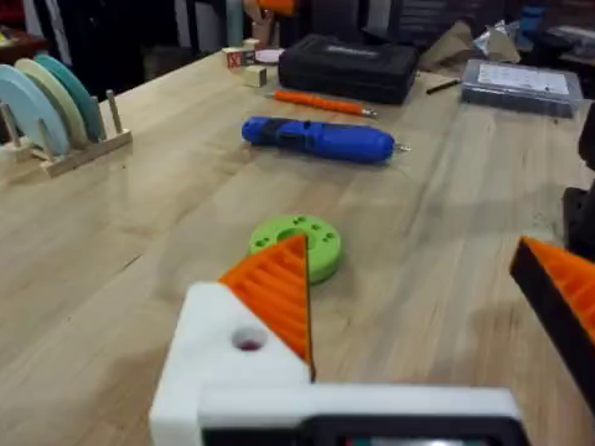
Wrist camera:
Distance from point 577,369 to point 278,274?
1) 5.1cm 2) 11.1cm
2
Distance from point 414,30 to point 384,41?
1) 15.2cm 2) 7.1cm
1
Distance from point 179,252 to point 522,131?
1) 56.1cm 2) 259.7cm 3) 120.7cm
1
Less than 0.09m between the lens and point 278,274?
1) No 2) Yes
1
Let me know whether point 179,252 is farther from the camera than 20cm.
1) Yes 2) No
1
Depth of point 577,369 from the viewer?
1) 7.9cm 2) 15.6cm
2
